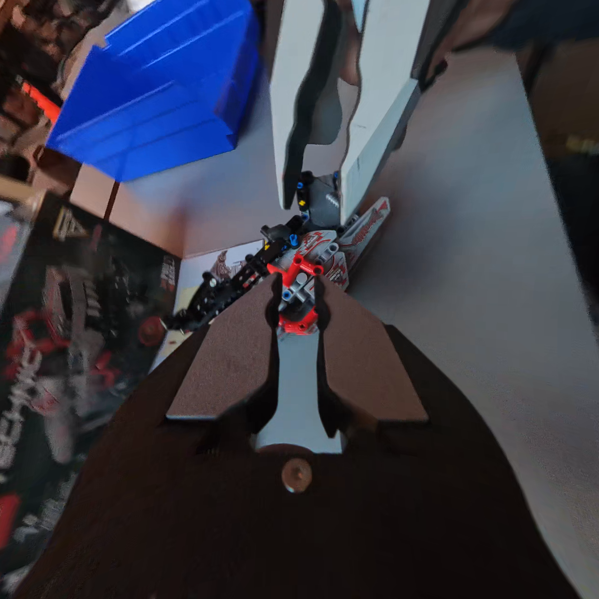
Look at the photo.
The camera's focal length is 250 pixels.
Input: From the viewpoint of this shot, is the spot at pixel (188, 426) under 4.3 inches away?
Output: yes
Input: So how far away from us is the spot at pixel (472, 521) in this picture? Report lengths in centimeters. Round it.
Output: 4 centimeters
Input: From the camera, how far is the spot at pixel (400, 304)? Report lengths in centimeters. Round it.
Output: 20 centimeters
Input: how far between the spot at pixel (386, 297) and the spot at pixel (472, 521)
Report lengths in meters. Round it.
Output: 0.18 meters
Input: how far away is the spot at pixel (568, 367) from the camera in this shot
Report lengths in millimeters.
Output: 154 millimeters
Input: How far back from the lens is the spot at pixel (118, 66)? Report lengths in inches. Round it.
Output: 18 inches
